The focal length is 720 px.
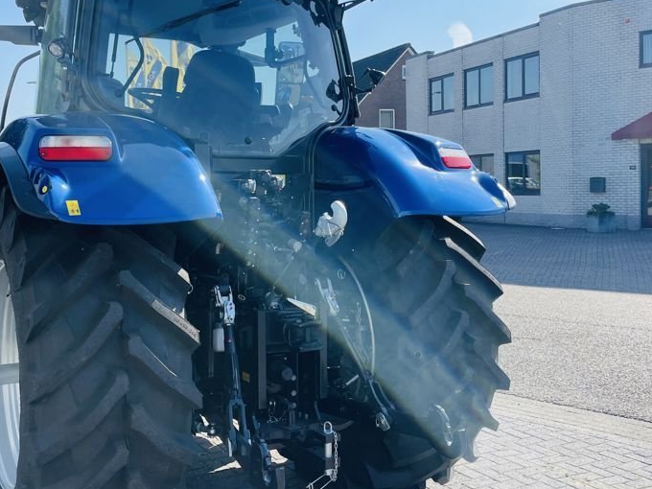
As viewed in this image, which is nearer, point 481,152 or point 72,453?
point 72,453

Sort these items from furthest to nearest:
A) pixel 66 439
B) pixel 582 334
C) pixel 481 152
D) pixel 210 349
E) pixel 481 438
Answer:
pixel 481 152 > pixel 582 334 > pixel 481 438 > pixel 210 349 > pixel 66 439

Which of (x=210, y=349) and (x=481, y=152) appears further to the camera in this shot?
(x=481, y=152)

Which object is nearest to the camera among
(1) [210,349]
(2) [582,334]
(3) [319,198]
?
(1) [210,349]

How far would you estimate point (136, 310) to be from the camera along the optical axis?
2443 mm

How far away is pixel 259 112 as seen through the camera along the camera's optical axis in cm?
355

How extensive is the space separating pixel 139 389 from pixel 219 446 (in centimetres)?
208

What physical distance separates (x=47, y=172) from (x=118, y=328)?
0.59 m

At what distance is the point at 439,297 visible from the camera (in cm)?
315

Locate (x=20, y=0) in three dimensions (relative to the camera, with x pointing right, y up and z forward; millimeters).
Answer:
(-1845, 1476, 4204)

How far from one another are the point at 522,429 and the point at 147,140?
3.54m

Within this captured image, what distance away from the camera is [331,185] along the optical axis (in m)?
3.55

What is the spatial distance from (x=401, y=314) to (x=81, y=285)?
1.39 meters

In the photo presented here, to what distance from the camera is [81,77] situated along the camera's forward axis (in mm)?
3158

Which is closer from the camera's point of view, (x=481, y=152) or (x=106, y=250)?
(x=106, y=250)

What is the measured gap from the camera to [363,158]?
339 cm

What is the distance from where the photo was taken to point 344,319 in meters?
3.25

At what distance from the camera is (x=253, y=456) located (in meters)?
2.83

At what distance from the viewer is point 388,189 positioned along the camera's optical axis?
321cm

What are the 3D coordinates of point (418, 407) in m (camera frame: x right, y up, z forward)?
(0.39, -0.69, 3.13)

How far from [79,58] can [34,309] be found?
1328mm

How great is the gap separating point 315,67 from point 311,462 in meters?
2.02

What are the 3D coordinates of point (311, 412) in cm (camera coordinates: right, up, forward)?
(-7, -74, 321)
